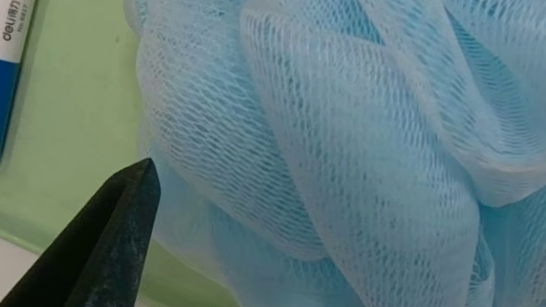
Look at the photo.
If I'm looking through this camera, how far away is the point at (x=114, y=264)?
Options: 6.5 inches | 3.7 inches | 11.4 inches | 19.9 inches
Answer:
3.7 inches
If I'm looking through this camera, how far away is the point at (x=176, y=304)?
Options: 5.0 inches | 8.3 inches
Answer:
8.3 inches
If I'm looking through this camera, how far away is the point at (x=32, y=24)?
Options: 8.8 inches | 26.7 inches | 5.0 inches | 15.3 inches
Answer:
8.8 inches
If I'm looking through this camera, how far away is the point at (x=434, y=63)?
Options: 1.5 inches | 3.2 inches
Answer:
3.2 inches
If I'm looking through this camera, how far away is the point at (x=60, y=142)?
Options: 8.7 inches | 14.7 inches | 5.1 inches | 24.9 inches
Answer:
8.7 inches
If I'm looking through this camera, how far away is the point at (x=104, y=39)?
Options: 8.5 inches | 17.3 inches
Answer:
8.5 inches
